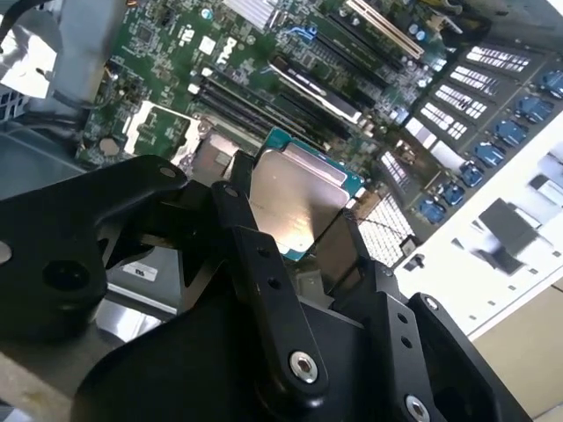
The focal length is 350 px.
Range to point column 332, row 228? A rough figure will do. ~0.15 m
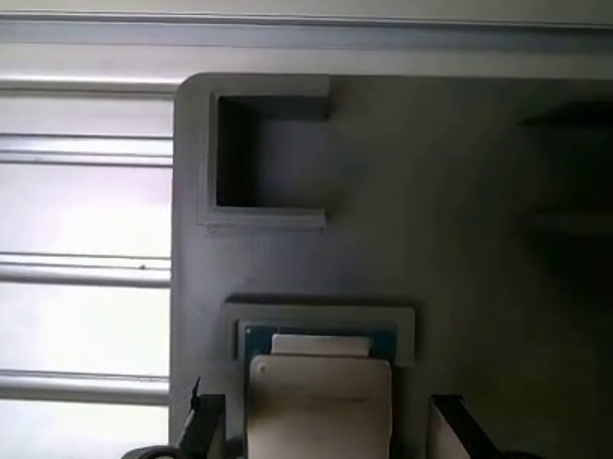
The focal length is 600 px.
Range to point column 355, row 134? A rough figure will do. ~0.19 m
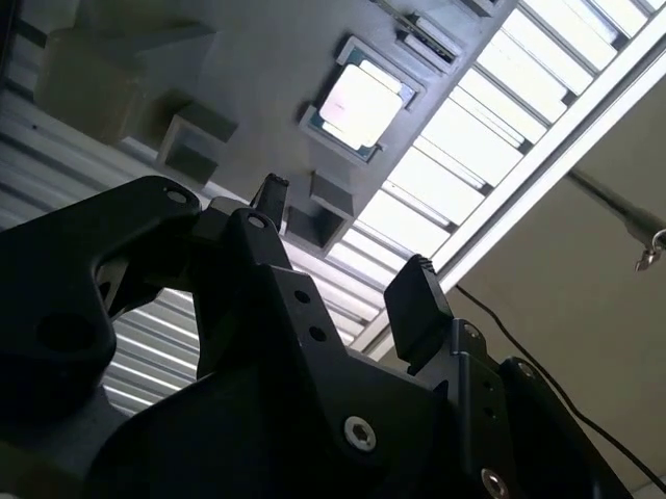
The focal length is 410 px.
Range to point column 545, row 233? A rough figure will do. ~1.23 m
